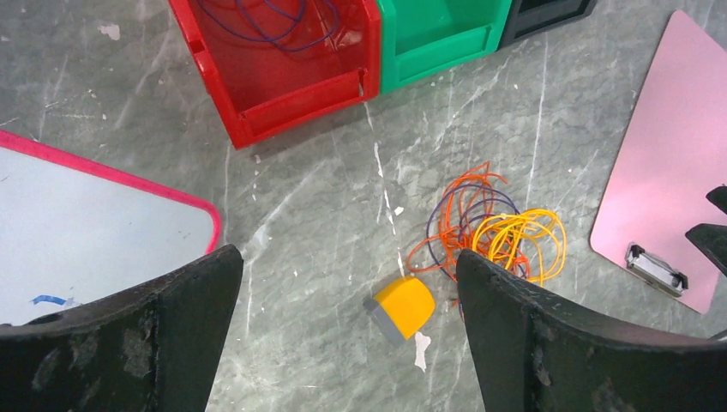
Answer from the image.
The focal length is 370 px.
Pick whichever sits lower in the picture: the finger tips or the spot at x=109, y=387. the spot at x=109, y=387
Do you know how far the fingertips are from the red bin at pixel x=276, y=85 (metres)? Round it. 0.20 m
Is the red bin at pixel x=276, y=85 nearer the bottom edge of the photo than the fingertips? no
